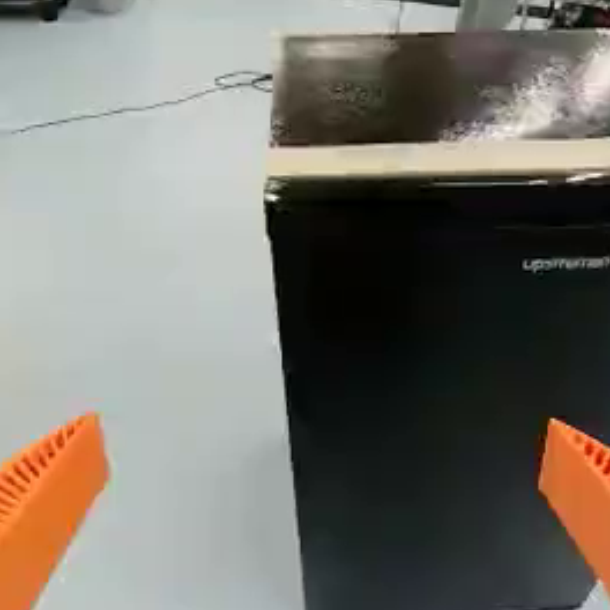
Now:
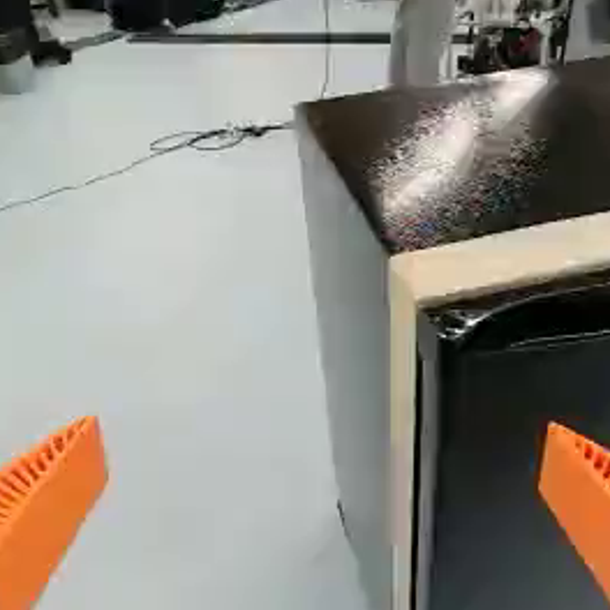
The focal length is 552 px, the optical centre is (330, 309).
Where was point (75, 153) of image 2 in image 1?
[145, 78]
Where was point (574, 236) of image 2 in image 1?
[414, 154]
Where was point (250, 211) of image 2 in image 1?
hidden
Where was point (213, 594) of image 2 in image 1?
[177, 465]
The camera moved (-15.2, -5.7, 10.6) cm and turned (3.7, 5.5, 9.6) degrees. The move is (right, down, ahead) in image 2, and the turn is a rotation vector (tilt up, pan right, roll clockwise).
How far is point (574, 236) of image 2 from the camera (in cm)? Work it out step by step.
Match in image 1: (414, 154)
Lens distortion: small
Corrected for the turn = (414, 154) rotated by (-3.7, -5.5, -9.6) degrees = (336, 186)
Parallax in x = 336 - 574 = -238 px
Pixels from centre = 336 - 330 = 6 px
Depth = (focal length × move right - pixels from centre × move ahead) / parallax = (552 × (-15.2) - 6 × 10.6) / (-238) = (-8390.4 - 63.6) / (-238) = -8454 / (-238) = 35.5 cm
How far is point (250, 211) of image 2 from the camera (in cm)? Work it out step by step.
Match in image 1: hidden, so can't triangulate
Depth by eye ≈ 217.8 cm
